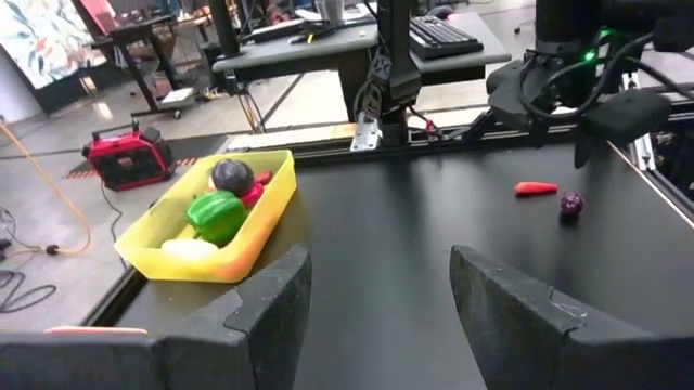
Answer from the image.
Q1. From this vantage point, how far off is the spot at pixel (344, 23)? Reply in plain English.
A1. Maybe 40.8 inches.

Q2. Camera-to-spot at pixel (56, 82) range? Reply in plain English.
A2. It's about 185.8 inches away.

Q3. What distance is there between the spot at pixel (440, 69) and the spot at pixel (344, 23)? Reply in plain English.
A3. About 13.8 inches apart.

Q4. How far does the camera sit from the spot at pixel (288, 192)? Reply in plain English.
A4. Estimated at 23.5 inches.

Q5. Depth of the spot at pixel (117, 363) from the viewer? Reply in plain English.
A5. 1.4 inches.

